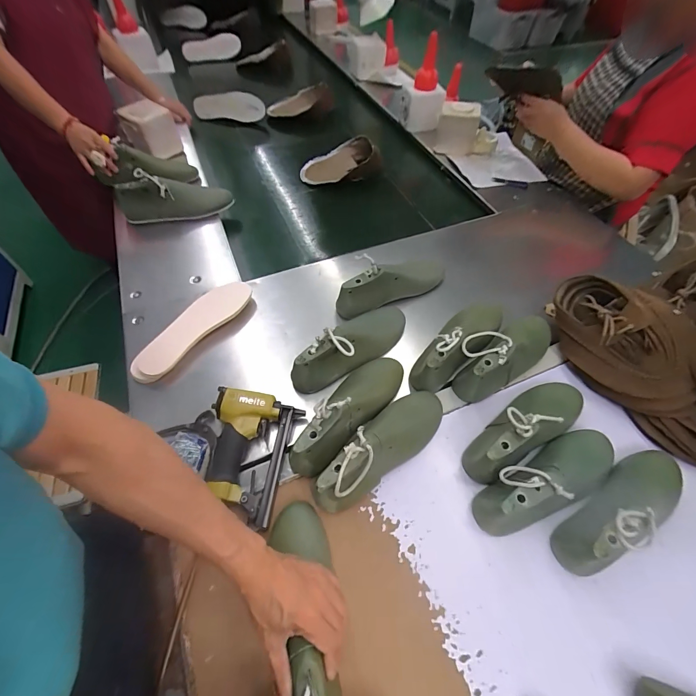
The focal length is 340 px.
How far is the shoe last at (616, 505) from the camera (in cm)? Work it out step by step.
Opposite edges: (673, 457), (566, 570)
True span ≈ 21.7 cm
Span in pixels = √((673 − 566)² + (570 − 457)²) = 156 px
Depth = focal length × true span / span in pixels = 340 × 21.7 / 156 = 47.3 cm
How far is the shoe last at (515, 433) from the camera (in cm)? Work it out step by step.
Opposite edges: (463, 470), (578, 390)
True span ≈ 22.2 cm
Span in pixels = √((578 − 463)² + (470 − 390)²) = 140 px
Depth = focal length × true span / span in pixels = 340 × 22.2 / 140 = 53.9 cm
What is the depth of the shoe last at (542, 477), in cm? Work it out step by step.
Opposite edges: (476, 522), (611, 444)
True span ≈ 22.9 cm
Span in pixels = √((611 − 476)² + (522 − 444)²) = 156 px
Depth = focal length × true span / span in pixels = 340 × 22.9 / 156 = 49.9 cm
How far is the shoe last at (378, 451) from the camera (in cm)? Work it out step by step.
Opposite edges: (314, 499), (439, 398)
True span ≈ 24.0 cm
Span in pixels = √((439 − 314)² + (499 − 398)²) = 161 px
Depth = focal length × true span / span in pixels = 340 × 24.0 / 161 = 50.7 cm
